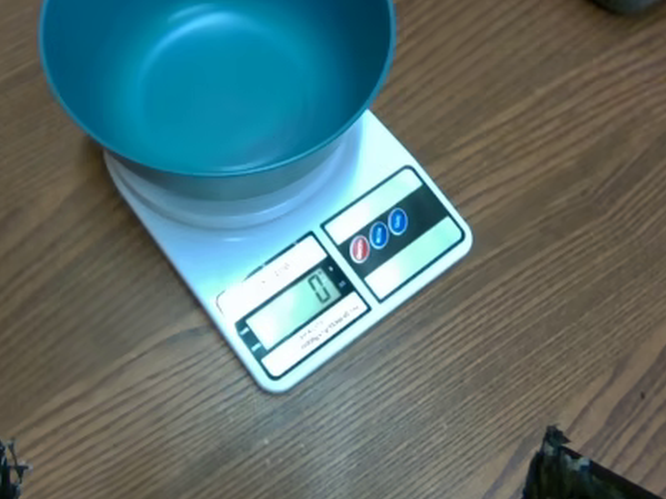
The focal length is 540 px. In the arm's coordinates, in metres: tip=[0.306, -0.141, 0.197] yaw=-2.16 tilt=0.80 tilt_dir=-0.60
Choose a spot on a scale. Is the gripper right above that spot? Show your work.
Scale: at (300, 260)
Where the gripper would land: (269, 470)
Gap right in the picture ≈ 0.016 m
Gap up in the picture ≈ 0.111 m
Picture right, in the arm's axes = (cos(yaw), sin(yaw)) = (cos(-2.16), sin(-2.16)) = (-0.556, -0.831)
Picture up, in the arm's axes = (-sin(yaw), cos(yaw)) = (0.831, -0.556)
Move = gap right × picture right + gap up × picture up = 0.016 × (-0.556, -0.831) + 0.111 × (0.831, -0.556) = (0.083, -0.075) m
Goal = tip + move = (0.306, -0.141) + (0.083, -0.075) = (0.389, -0.216) m
Length of the move = √(0.083² + (-0.075)²) = 0.112 m
Lined up (within 0.02 m)? 0.112 ≥ 0.02, so no
